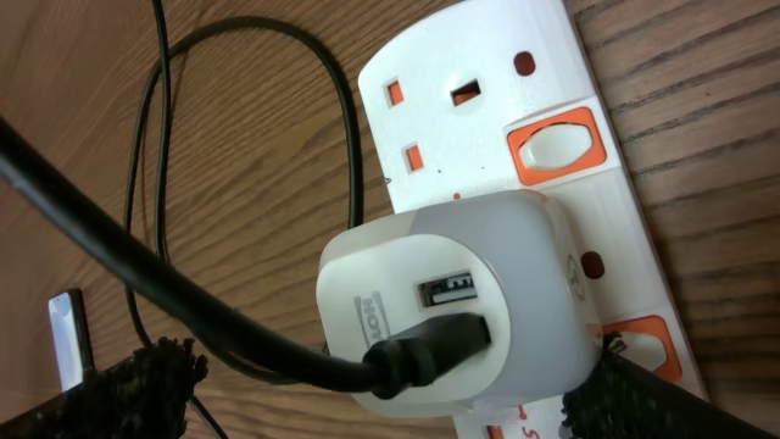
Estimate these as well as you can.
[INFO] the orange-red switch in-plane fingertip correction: Right 4.5 centimeters; up 4.6 centimeters.
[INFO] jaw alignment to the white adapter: Right 2.5 centimeters; up 3.2 centimeters.
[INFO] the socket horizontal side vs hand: Right.
